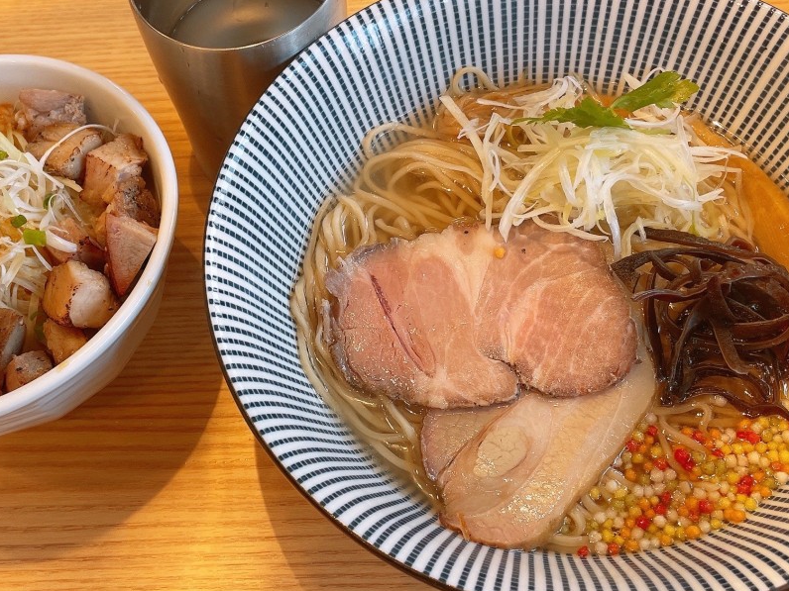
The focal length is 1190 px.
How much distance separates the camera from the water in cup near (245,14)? approx. 44.8 cm
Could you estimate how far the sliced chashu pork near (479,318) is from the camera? approx. 39.9 cm
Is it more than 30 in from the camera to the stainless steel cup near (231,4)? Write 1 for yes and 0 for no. 0
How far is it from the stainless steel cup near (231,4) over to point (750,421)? approx. 23.8 cm
